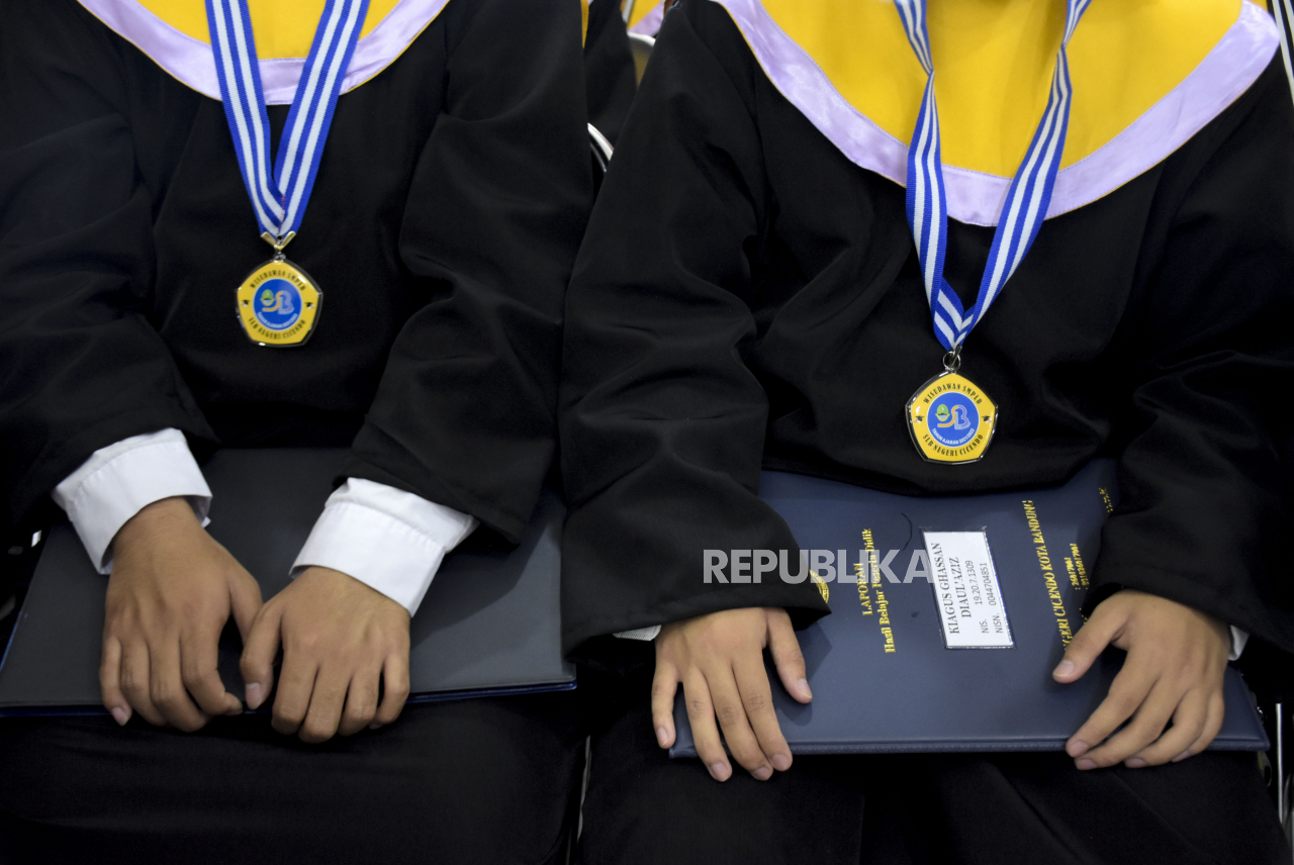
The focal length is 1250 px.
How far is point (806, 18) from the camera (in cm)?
79.2
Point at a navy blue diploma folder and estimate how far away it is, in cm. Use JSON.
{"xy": [945, 609], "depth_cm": 71.7}
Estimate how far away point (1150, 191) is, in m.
0.767
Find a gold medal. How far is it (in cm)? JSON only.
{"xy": [951, 416], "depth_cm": 79.4}
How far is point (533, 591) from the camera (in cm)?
74.0
